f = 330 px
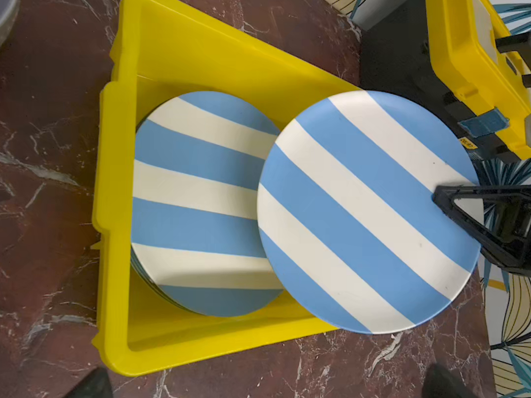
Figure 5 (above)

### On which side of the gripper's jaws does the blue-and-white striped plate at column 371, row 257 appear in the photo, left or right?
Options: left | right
right

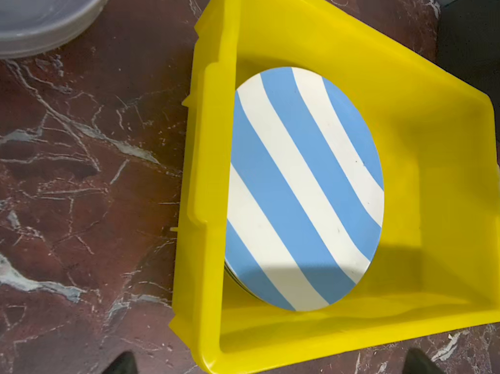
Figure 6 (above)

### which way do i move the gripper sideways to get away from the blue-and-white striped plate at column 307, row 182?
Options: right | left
left

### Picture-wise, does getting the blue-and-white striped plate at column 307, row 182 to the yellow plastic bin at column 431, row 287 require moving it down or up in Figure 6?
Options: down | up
down

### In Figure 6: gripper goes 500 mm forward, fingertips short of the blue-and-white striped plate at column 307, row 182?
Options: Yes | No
No

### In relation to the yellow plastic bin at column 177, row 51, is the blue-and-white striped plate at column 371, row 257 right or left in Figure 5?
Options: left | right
right

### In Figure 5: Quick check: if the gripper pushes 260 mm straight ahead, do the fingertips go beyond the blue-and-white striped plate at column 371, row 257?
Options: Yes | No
Yes

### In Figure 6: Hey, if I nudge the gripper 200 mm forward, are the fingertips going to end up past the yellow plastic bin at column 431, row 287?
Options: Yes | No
No

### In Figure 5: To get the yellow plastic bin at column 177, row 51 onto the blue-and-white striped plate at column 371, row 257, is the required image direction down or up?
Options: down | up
down

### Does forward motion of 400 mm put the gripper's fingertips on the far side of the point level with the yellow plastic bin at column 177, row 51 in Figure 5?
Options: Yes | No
Yes

